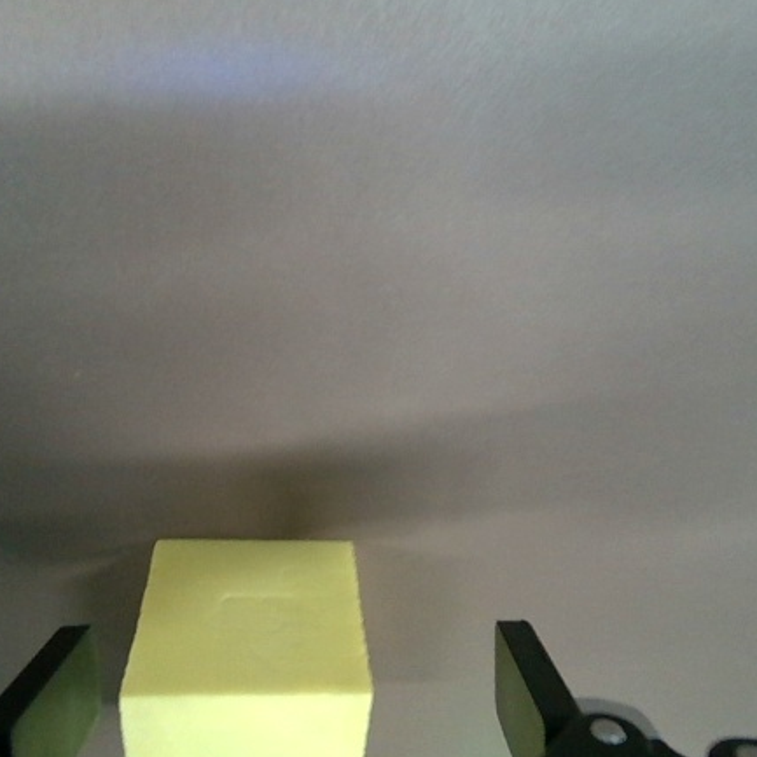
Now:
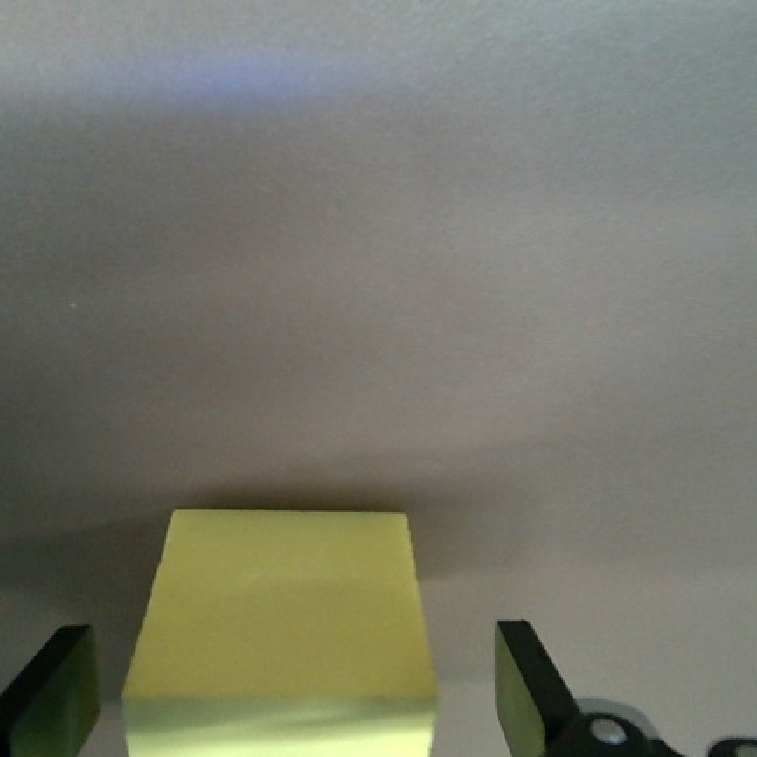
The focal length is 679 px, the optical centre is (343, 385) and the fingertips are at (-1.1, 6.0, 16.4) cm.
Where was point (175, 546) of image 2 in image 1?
[159, 571]
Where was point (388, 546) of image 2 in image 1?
[336, 568]
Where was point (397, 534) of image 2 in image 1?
[344, 558]
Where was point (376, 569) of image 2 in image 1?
[326, 587]
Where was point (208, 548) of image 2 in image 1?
[187, 571]
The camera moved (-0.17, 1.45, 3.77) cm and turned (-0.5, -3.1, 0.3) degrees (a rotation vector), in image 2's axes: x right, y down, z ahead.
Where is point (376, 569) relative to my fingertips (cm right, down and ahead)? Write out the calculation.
Match in image 1: (326, 587)
Lens distortion: small
Without the rotation = (326, 587) rotated by (0.5, 3.1, -0.3) degrees = (364, 581)
Parallax in x = 364 - 376 = -12 px
Pixels from centre = 364 - 343 = 21 px
Depth = (focal length * move right - pixels from centre * move ahead) / parallax = (679 * (-0.17) - 21 * 3.77) / (-12) = (-115.43 - 79.17) / (-12) = -194.6 / (-12) = 16.2 cm
Right of the camera = (x - centre x) * depth / focal length = (376 - 343) * 16.2 / 679 = 0.8 cm
Down from the camera = (y - centre y) * depth / focal length = (569 - 385) * 16.2 / 679 = 4.4 cm
From the fingertips = (right, down, depth) - fingertips = (0.8, 4.4, 16.2) - (-1.1, 6.0, 16.4) = (1.9, -1.6, -0.2) cm
Between the fingers? maybe
